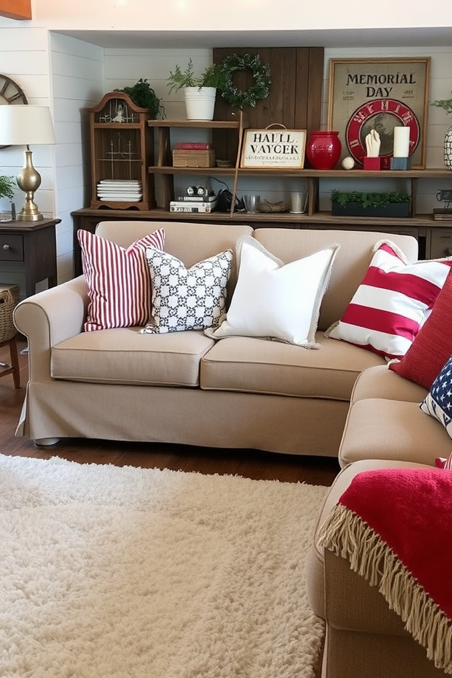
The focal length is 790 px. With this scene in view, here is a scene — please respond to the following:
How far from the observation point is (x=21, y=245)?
4.51 m

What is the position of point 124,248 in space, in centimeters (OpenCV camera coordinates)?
(-49, -44, 381)

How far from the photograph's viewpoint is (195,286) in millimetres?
3515

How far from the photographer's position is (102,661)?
209 cm

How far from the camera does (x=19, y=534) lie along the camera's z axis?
2708 mm

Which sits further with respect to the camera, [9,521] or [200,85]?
[200,85]

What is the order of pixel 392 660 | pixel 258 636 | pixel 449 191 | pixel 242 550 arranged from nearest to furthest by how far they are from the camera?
pixel 392 660 → pixel 258 636 → pixel 242 550 → pixel 449 191

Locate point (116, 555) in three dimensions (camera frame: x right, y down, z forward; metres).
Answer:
(-0.35, 0.69, 2.58)

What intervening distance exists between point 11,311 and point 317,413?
1.80 m

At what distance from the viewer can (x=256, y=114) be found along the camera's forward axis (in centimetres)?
510

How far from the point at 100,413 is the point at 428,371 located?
4.73 ft

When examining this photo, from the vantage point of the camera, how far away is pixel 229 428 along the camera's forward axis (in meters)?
3.29

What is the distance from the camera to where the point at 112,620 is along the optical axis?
2.25m

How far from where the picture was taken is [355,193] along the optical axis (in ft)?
15.7

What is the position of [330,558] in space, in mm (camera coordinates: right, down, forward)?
(194, 405, 1485)

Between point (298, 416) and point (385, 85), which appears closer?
point (298, 416)

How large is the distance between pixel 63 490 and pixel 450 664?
75.0 inches

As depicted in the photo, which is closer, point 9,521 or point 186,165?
point 9,521

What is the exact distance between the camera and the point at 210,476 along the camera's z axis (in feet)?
10.3

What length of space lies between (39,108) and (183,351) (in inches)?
77.5

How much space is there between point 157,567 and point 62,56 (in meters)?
3.48

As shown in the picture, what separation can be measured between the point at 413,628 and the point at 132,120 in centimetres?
425

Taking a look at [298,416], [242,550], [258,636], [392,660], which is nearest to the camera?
[392,660]
